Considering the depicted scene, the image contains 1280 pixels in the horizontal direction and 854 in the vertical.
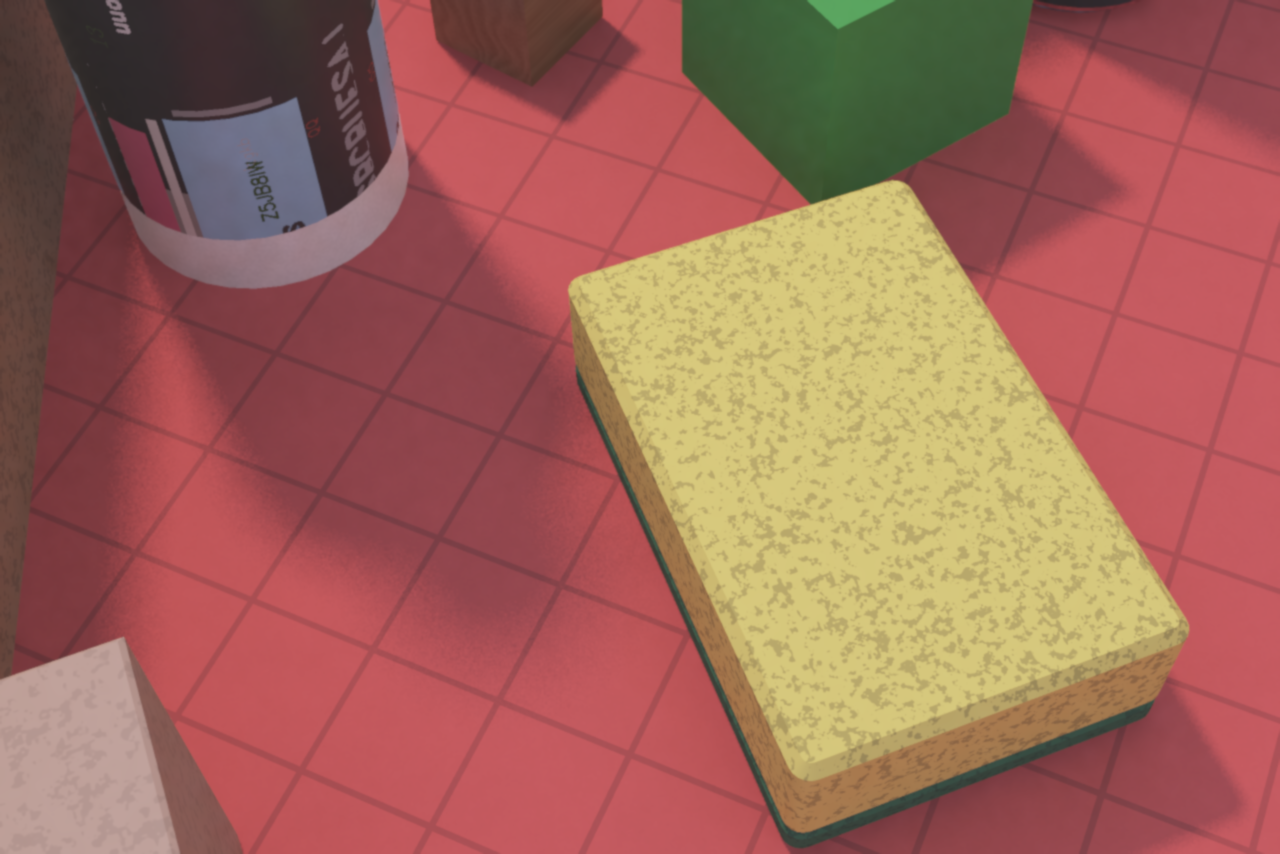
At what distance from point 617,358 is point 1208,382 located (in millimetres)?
118

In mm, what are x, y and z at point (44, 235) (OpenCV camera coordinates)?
(-120, -39, 349)

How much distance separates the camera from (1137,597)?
27.2 centimetres

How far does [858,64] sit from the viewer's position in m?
0.33

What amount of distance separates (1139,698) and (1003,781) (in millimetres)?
26

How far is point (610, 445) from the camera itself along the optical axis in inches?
12.65

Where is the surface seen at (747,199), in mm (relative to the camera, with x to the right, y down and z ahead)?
(23, -48, 362)

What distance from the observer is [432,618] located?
0.31 meters

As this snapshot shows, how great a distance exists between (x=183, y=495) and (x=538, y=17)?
0.13 m

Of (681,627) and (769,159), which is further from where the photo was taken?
(769,159)

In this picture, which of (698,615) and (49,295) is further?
(49,295)

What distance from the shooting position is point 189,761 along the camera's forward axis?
25.2 cm

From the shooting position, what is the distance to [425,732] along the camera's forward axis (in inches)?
11.61

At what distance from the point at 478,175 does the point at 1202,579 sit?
16.8cm

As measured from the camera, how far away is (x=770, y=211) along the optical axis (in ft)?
1.18

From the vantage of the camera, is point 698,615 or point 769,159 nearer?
point 698,615

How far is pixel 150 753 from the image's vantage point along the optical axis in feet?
0.71
